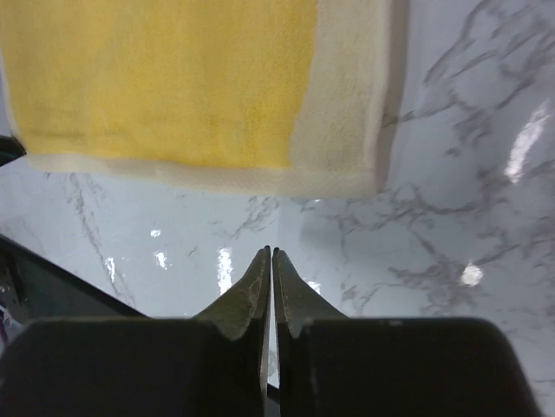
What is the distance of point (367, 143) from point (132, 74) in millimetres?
128

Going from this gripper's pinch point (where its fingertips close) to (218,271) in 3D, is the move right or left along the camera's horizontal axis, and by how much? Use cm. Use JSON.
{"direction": "left", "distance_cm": 3.2}

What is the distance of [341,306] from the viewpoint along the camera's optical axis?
0.09m

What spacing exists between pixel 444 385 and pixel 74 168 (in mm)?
266

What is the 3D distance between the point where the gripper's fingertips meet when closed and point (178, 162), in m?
0.08

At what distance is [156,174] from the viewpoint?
0.654 feet

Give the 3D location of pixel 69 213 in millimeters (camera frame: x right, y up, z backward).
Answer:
(-164, -3, -268)

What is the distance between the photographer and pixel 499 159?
0.11 m

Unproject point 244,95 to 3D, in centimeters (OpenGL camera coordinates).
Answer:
(-1.4, 5.0, -15.1)

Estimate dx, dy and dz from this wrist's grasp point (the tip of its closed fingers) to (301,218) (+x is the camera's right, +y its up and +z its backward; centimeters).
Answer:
(1.4, 1.6, -1.1)

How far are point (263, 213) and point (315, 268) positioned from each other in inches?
1.48

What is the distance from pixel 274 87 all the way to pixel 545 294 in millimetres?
128

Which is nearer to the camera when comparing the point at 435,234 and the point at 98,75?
the point at 435,234

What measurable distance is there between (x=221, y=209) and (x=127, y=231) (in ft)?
0.30

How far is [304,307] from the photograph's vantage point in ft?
0.28

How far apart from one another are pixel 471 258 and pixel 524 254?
0.055ft

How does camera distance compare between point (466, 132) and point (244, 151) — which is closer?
point (466, 132)

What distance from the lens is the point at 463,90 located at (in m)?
0.11

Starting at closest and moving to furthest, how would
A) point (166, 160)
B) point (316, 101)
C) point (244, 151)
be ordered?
point (316, 101) → point (244, 151) → point (166, 160)

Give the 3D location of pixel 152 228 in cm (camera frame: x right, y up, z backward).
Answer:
(-8.1, -1.2, -22.1)

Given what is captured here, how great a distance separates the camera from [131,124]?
18.8 cm

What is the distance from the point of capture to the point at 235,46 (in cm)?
14.4

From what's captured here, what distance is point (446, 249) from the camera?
0.13 m

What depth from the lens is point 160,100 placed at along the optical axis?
0.564ft

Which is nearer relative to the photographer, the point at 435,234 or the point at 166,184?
the point at 435,234

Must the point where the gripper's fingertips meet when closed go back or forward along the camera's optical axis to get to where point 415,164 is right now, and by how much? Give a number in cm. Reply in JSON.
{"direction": "back", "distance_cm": 2.3}

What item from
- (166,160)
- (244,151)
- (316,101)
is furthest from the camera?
(166,160)
